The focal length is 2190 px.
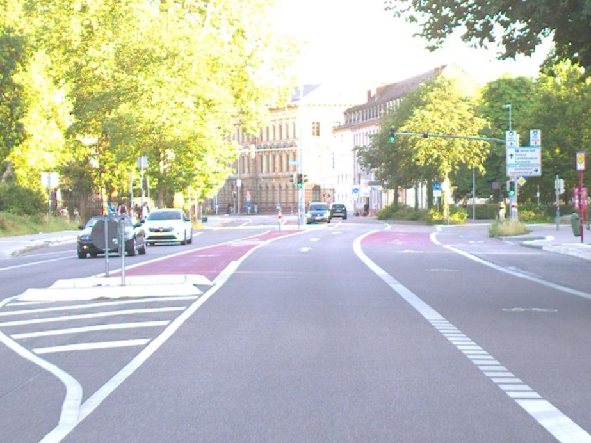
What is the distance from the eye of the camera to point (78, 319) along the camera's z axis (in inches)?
1100

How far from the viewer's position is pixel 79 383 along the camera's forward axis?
18.2 metres

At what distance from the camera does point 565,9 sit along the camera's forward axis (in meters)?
29.4

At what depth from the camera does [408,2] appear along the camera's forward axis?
30885 millimetres

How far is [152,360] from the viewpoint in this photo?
20.6 metres

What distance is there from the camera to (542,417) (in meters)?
15.6

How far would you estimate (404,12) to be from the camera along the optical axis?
102 ft

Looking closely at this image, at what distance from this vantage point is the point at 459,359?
21.1 meters
